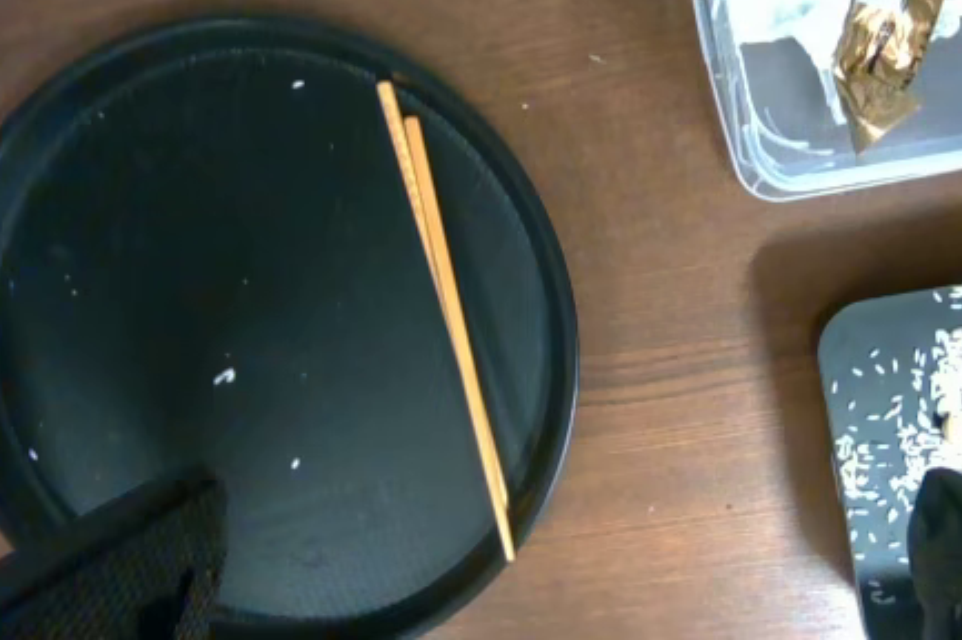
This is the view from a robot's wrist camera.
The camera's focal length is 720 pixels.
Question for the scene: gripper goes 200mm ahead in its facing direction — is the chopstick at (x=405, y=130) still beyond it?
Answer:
Yes.
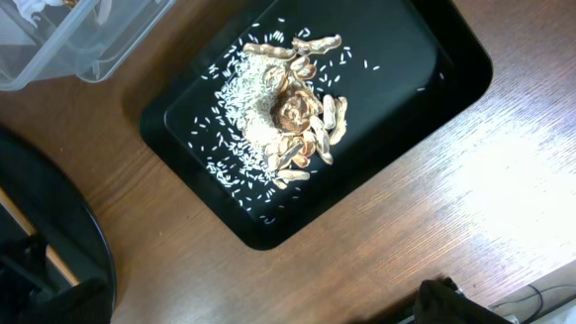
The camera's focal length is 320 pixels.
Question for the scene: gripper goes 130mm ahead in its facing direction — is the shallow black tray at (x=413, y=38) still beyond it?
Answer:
Yes.
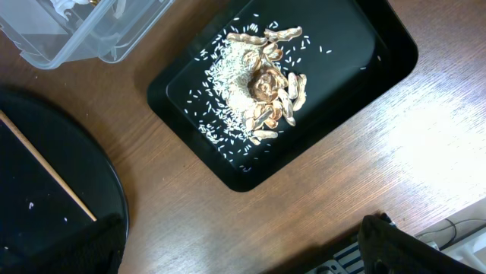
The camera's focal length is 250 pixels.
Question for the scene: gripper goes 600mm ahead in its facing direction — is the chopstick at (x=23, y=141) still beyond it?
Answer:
No.
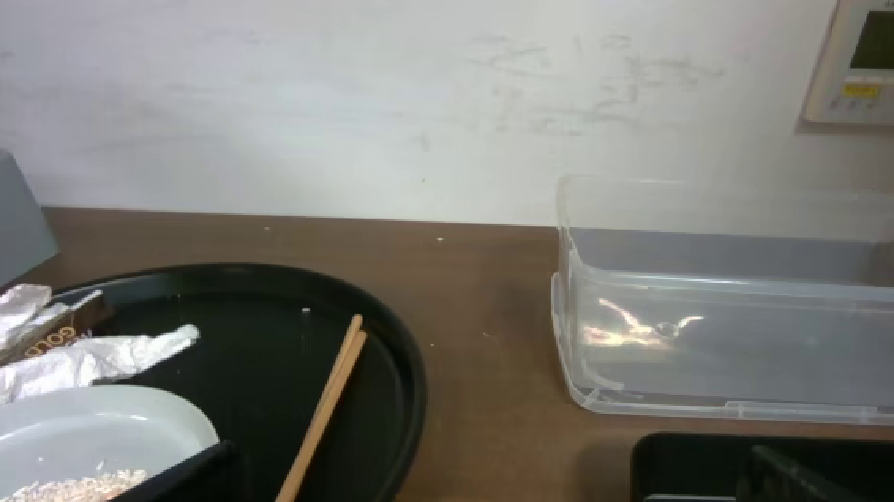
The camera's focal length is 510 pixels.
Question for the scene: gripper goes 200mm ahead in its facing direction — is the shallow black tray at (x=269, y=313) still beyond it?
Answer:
Yes.
